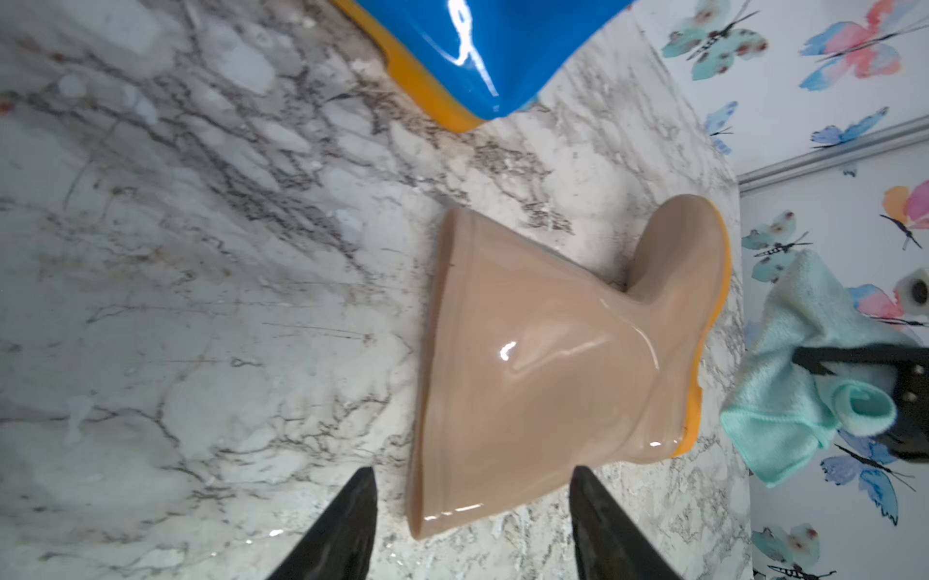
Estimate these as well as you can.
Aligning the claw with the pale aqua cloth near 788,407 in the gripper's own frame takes 26.1 cm to the right and 10.8 cm down.
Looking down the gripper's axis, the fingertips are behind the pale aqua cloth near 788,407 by 13.5 cm.
